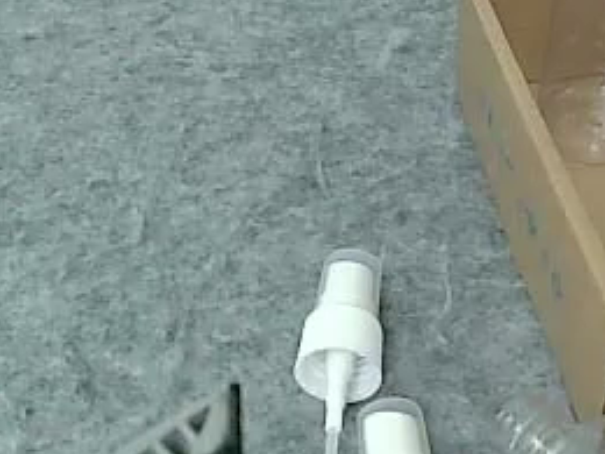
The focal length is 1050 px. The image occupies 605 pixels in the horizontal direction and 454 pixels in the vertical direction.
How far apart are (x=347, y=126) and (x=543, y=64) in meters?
0.07

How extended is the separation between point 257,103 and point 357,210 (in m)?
0.06

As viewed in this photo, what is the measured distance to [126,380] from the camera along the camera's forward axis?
0.27 metres

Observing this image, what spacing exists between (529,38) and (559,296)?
108 mm

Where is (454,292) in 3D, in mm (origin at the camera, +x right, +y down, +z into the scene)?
(40, 17, 274)

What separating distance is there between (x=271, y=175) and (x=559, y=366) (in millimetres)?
102

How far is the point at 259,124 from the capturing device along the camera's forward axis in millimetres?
324

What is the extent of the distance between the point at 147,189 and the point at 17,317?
0.05 m

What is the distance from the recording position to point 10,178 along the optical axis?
1.033 feet

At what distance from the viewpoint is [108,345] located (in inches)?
10.72

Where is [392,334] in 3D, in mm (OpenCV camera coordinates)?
(23, 28, 267)

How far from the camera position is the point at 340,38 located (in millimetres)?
350

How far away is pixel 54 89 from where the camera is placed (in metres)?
0.34

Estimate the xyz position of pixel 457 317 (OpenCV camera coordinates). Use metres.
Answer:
(0.040, 0.024, 0.269)

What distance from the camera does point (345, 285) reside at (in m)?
0.27

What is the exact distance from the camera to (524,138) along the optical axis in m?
0.27

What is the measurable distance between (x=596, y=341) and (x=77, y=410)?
0.13 m

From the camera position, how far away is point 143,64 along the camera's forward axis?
1.145ft
